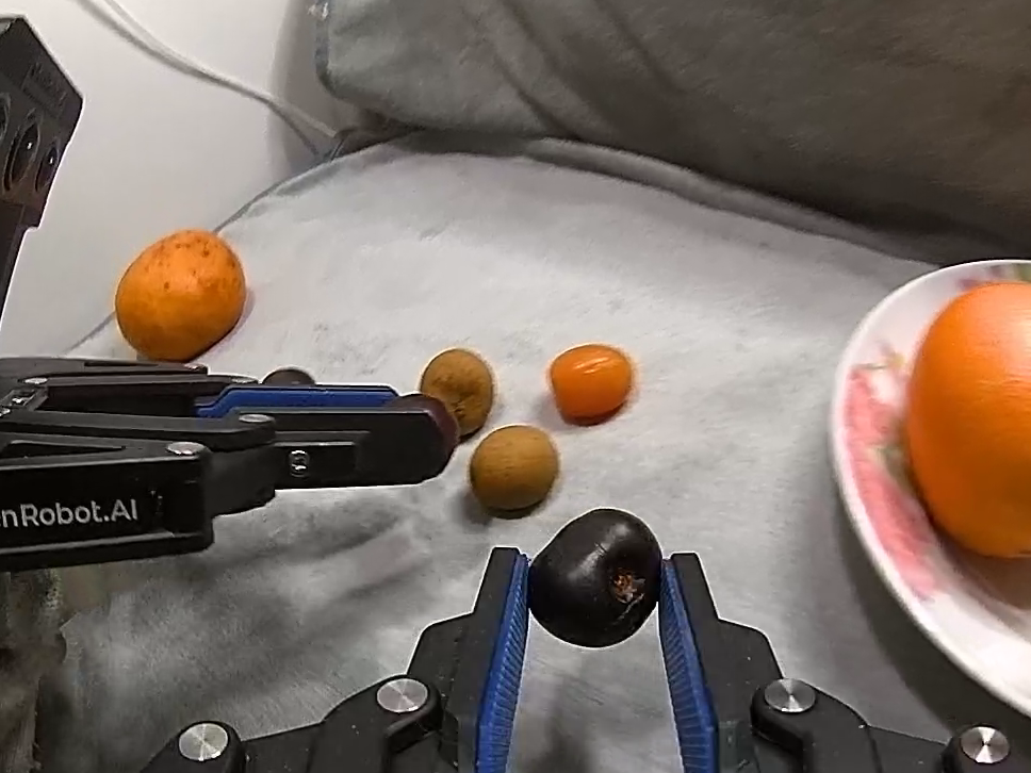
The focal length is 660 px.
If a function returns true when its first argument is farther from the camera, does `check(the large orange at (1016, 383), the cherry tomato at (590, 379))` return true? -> no
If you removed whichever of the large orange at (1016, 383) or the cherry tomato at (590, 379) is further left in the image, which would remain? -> the large orange
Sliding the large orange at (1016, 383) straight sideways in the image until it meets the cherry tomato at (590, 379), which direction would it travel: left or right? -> left
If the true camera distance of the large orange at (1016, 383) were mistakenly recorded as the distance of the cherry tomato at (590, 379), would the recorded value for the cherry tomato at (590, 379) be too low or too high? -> too low
